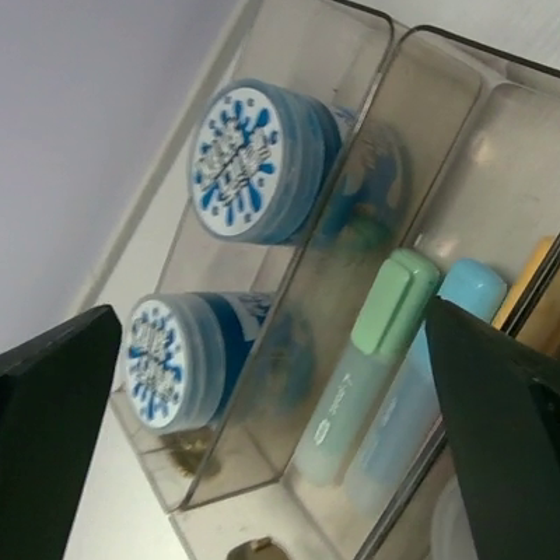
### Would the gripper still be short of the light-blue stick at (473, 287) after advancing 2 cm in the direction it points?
yes

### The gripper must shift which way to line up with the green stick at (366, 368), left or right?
right

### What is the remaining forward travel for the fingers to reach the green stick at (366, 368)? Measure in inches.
approximately 1.1 in

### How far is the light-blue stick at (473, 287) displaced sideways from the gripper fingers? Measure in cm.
right 7.1 cm

